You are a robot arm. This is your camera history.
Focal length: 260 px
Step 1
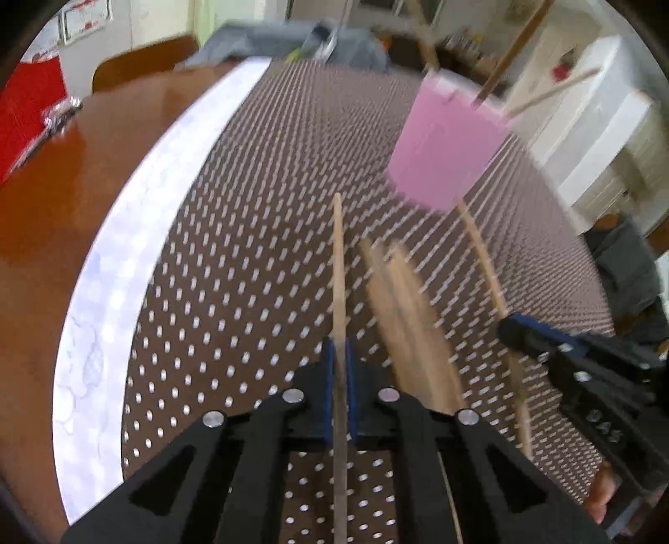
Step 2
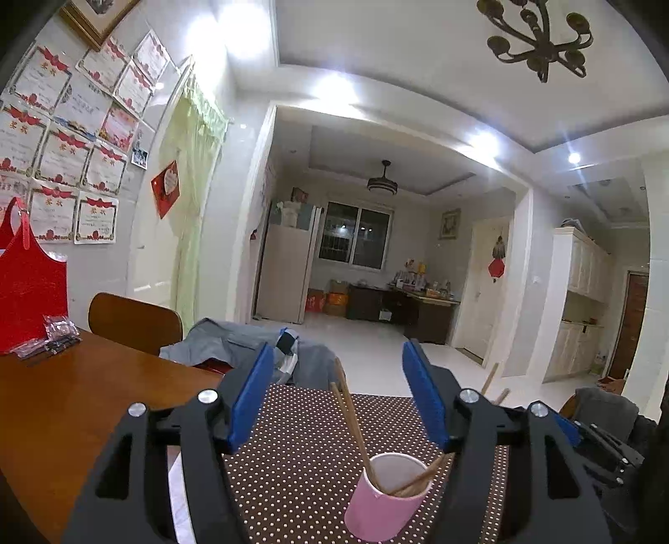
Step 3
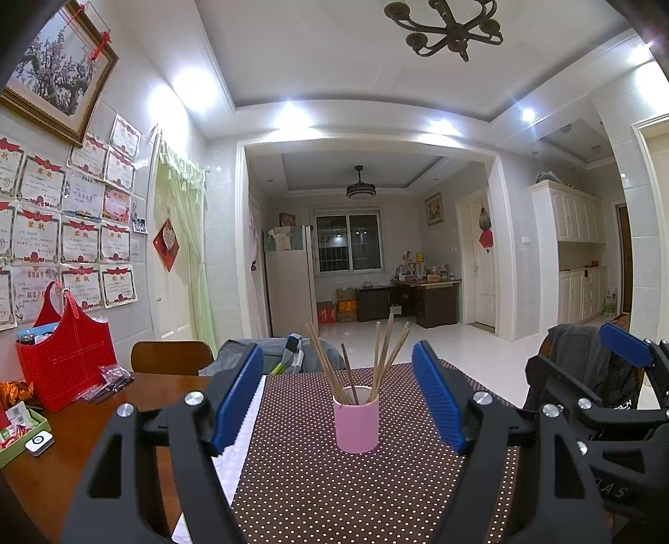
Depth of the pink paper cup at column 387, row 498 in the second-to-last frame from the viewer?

approx. 0.195 m

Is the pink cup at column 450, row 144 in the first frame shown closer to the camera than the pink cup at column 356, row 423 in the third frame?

yes

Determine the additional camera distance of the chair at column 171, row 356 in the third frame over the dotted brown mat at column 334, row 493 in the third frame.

approx. 0.605 m

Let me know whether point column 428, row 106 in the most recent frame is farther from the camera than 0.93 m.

yes

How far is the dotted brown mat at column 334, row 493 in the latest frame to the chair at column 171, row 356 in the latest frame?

approx. 0.921 m

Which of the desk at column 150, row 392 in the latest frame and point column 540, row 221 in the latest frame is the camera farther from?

point column 540, row 221 in the latest frame

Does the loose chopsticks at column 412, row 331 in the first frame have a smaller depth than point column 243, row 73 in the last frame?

yes

